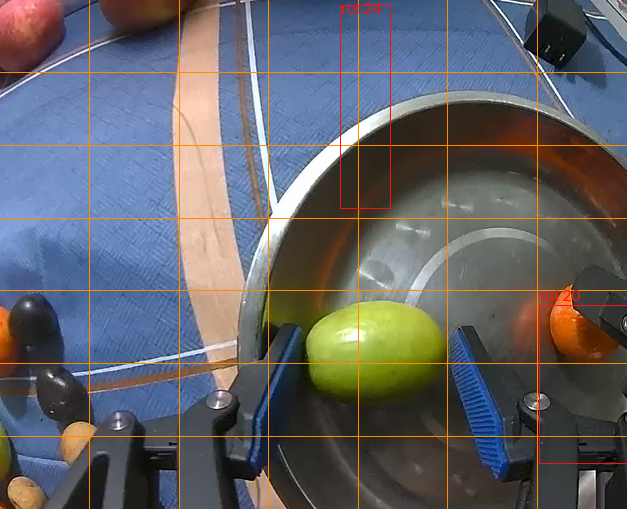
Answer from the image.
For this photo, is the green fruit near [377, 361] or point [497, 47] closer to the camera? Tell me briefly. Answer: Going with the green fruit near [377, 361].
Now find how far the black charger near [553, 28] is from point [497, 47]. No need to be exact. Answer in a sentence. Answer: They're about 5 centimeters apart.
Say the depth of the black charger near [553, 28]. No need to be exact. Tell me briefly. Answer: Looks like 17 centimeters.
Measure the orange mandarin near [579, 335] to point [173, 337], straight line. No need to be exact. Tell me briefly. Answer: Roughly 18 centimeters.
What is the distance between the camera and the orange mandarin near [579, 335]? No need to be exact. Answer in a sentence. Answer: The orange mandarin near [579, 335] sits about 12 centimeters away.
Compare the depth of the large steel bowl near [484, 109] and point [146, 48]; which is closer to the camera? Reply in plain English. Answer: The large steel bowl near [484, 109], by the look of it.
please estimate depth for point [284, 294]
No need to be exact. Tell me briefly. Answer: Somewhere near 13 centimeters.
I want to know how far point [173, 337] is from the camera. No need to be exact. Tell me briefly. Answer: Close to 15 centimeters.
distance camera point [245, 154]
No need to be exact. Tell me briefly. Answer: 17 centimeters from the camera.
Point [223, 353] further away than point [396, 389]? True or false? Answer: true
